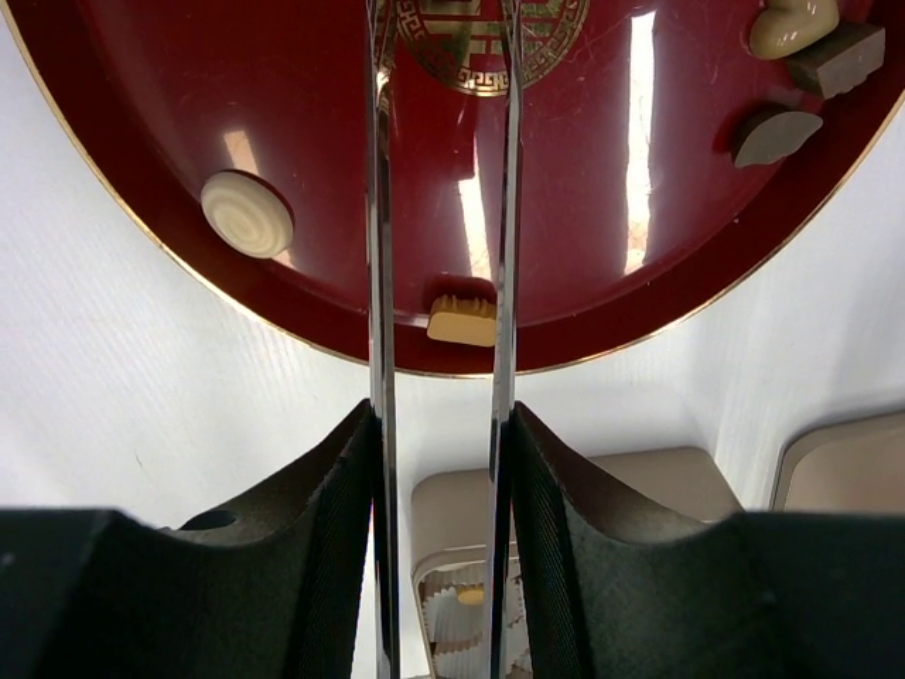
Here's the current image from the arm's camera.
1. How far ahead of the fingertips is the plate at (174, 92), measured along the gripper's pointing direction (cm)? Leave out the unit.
11.8
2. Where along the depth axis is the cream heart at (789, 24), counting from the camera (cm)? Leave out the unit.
19.2
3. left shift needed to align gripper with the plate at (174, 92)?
yes
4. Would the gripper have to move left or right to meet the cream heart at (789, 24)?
right
